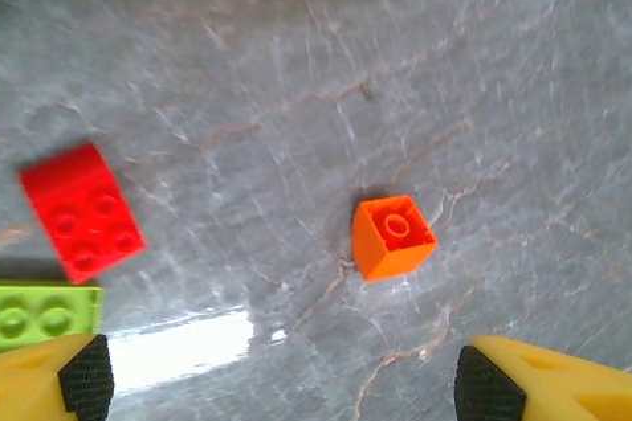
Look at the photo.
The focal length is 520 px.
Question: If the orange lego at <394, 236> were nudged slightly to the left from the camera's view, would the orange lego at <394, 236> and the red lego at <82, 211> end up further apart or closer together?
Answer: closer together

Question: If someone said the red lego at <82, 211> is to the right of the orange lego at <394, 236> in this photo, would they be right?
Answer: no

